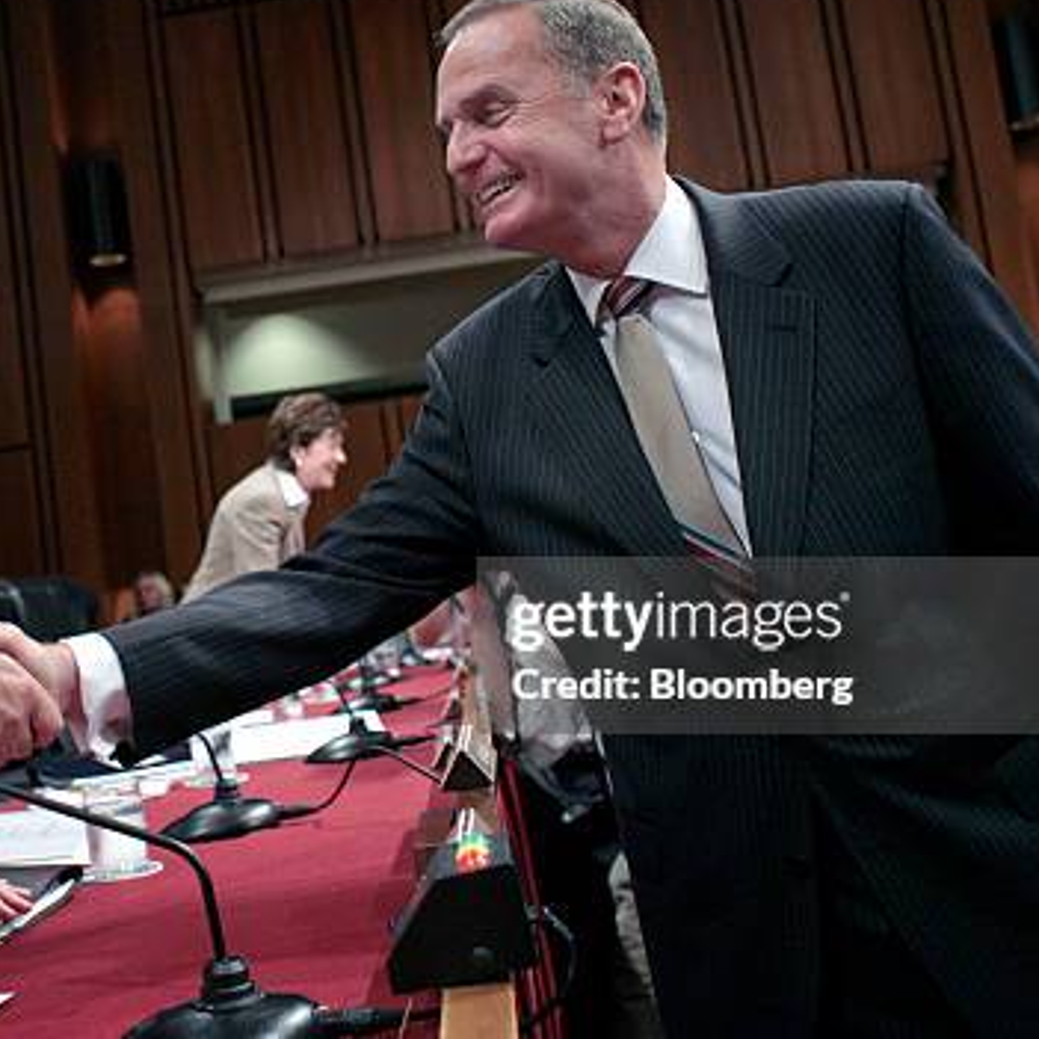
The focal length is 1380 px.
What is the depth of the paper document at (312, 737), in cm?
265.6
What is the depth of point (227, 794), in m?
1.72
